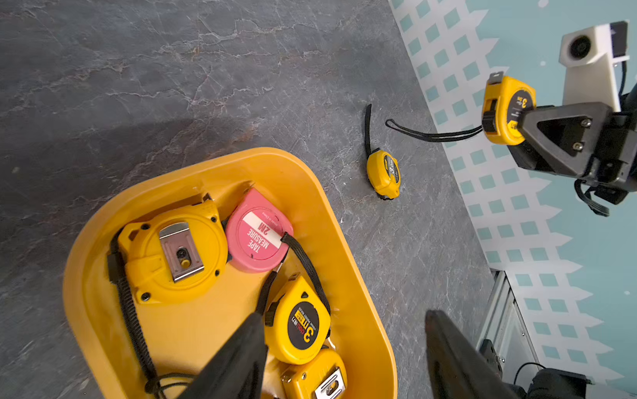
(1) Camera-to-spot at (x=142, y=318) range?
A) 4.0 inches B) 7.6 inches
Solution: B
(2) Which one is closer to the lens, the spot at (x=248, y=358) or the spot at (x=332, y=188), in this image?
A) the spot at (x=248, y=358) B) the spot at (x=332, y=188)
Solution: A
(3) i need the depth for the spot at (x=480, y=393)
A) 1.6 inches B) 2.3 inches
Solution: B
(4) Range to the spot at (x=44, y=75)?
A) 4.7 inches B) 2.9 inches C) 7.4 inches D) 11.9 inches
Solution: C
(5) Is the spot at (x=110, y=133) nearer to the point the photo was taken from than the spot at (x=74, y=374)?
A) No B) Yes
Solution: A
